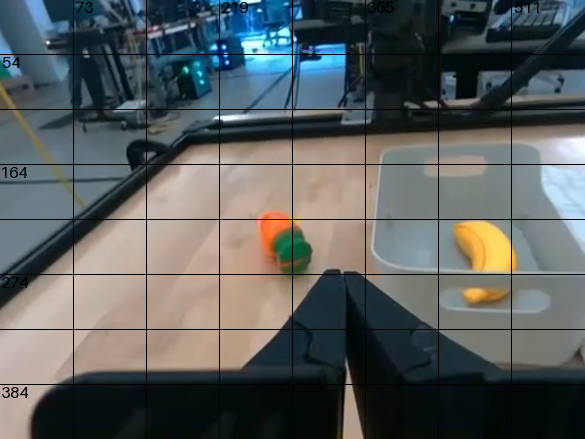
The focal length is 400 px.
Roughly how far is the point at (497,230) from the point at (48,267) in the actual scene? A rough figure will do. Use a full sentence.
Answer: The actual distance between the point at (497,230) and the point at (48,267) is close to 18 inches.
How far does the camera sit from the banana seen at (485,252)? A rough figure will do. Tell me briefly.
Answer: The banana seen at (485,252) sits 12 inches from the camera.
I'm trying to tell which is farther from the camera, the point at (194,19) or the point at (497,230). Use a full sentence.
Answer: Between the point at (194,19) and the point at (497,230), the one lying at greater depth is the point at (194,19).
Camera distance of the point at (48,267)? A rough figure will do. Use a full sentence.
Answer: Relative to the camera, the point at (48,267) sits at a depth of 17 inches.
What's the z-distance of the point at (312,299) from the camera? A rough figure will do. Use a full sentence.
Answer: From the look of it, the point at (312,299) is 3 inches from the camera.
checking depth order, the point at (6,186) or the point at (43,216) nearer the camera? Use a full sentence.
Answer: Looking at the point at (6,186) and the point at (43,216), what sits nearer the lens is the point at (43,216).
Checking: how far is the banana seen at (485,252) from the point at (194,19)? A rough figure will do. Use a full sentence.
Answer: The real-world distance between the banana seen at (485,252) and the point at (194,19) is approximately 175 inches.
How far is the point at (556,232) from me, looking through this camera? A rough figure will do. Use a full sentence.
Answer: Relative to the camera, the point at (556,232) sits at a depth of 11 inches.
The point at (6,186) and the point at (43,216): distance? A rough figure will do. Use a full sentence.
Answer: The distance from the point at (6,186) to the point at (43,216) is 32 inches.
